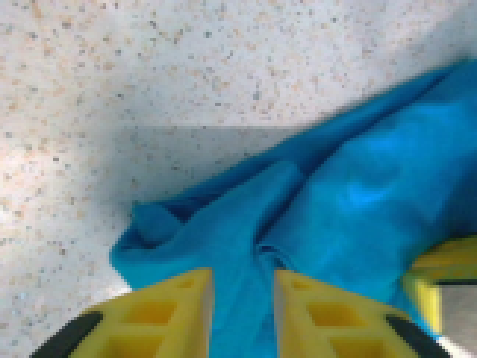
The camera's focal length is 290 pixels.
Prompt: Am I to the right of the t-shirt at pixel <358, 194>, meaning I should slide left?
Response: no

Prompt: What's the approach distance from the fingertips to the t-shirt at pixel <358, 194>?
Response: About 0.083 m along the axis.

